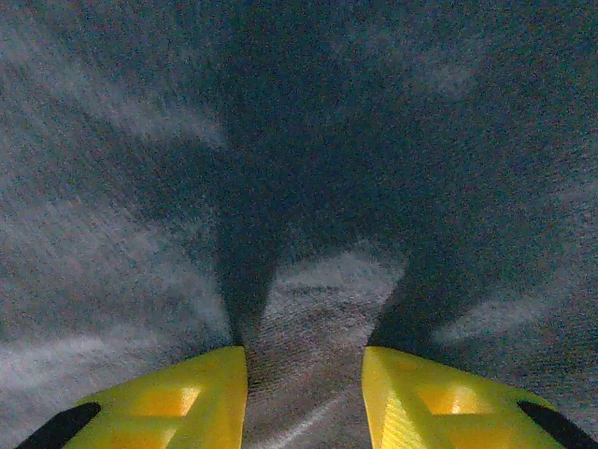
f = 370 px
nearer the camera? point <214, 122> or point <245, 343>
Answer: point <214, 122>
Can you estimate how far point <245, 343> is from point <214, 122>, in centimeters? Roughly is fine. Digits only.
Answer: 5
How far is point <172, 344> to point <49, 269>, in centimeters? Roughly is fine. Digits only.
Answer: 3
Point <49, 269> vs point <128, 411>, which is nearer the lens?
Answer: point <128, 411>
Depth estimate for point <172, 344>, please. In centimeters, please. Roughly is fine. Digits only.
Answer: 9
